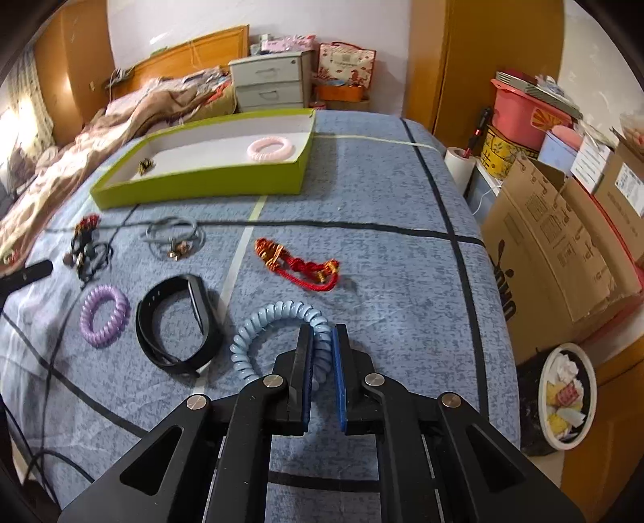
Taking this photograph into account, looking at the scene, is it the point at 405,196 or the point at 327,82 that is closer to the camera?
the point at 405,196

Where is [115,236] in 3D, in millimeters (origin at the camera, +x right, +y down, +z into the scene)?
(-205, -34, 184)

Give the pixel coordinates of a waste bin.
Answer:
(568, 394)

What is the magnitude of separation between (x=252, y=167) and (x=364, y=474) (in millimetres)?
215

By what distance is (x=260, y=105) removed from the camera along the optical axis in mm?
1120

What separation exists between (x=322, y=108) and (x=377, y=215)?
4.652ft

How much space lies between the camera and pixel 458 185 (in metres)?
0.890

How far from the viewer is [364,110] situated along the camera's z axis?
1.305 meters

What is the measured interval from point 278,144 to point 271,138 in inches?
0.46

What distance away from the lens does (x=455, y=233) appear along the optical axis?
6.75 inches

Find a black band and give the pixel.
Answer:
[177,322]

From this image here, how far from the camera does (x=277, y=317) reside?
0.438 feet

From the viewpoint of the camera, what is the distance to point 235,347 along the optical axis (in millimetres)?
121

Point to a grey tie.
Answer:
(173,237)

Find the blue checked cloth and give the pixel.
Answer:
(382,258)

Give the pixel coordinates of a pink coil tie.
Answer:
[271,148]

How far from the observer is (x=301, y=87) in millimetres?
1033

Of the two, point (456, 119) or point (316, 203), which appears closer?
point (316, 203)

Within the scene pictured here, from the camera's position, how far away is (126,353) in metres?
0.118

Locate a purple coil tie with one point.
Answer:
[104,310]

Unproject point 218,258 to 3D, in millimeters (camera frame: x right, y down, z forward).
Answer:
(-71, -8, 163)

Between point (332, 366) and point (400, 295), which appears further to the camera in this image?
point (400, 295)

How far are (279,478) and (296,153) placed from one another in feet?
0.902
